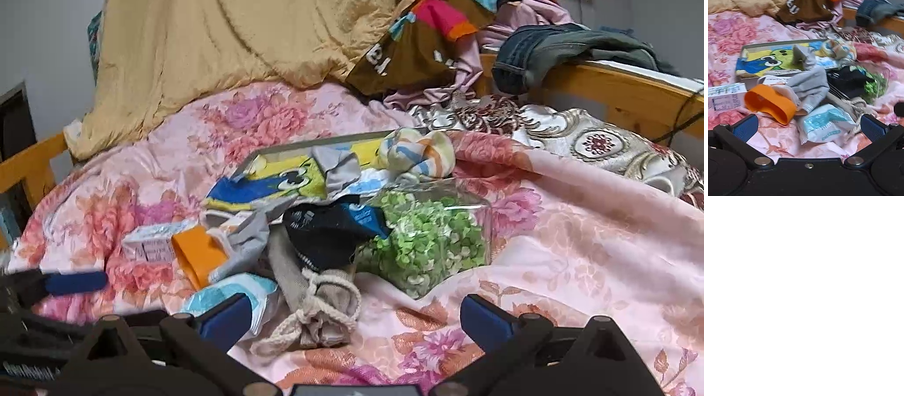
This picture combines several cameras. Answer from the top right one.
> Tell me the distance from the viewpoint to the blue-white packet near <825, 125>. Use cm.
roughly 22.3 cm
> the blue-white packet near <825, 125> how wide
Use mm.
roughly 57 mm
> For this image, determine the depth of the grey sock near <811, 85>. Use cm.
roughly 28.0 cm
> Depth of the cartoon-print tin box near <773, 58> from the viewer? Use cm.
roughly 55.2 cm
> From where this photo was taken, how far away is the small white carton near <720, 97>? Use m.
roughly 0.272 m
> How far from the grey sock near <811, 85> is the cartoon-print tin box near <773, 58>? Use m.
roughly 0.311 m
